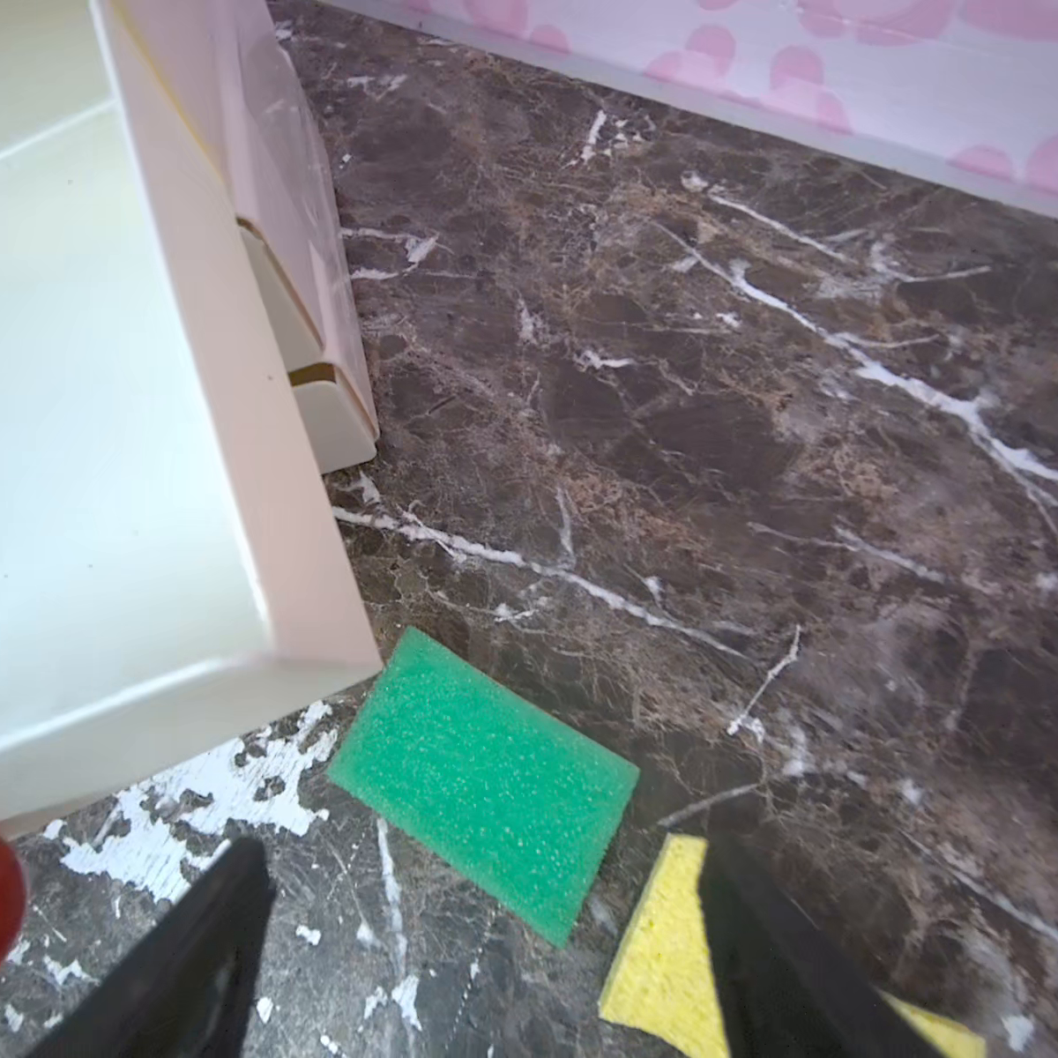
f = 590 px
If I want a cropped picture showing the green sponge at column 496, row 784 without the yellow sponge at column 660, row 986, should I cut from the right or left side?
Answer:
Right
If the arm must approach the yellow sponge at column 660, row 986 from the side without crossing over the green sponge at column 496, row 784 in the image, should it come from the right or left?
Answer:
Right
